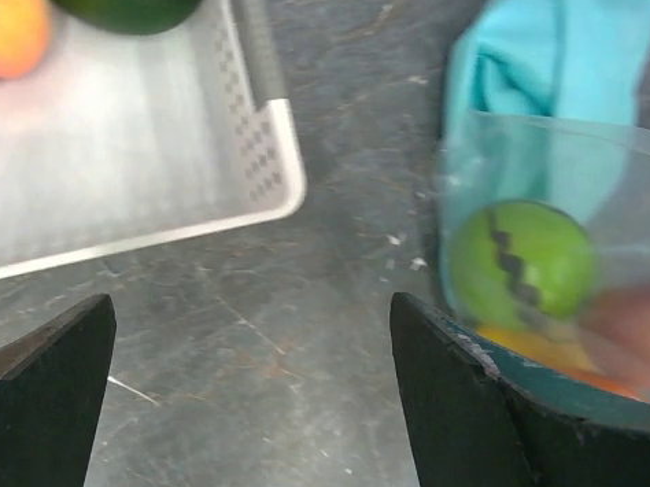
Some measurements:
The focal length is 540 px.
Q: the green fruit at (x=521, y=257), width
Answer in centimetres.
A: about 8.6 centimetres
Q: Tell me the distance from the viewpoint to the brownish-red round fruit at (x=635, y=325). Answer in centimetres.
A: about 27.8 centimetres
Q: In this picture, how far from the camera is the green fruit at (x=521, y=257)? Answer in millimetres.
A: about 313 millimetres
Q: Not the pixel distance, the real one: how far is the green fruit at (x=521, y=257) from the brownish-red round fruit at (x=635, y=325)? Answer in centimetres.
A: about 6.6 centimetres
